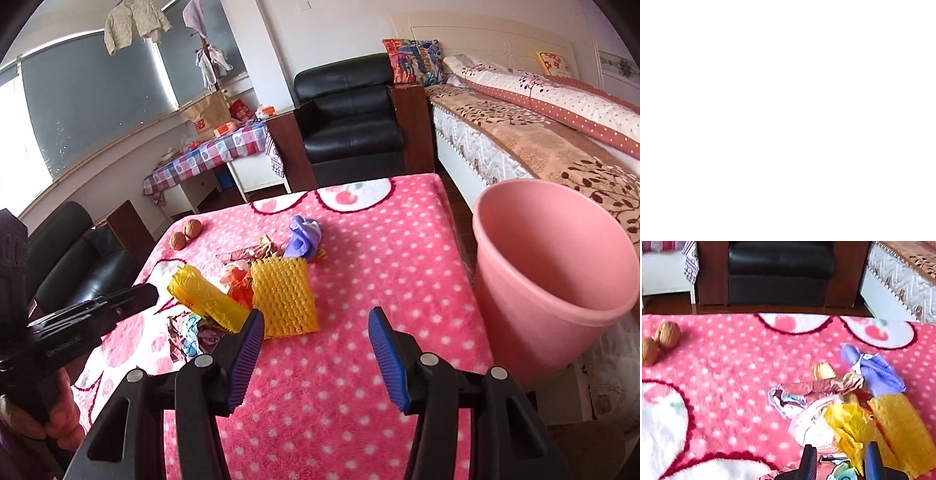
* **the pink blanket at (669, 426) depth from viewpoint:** 23cm.
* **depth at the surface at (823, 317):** 37cm.
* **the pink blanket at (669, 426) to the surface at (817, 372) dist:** 16cm.
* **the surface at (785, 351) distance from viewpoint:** 32cm.
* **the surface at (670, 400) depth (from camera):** 25cm.
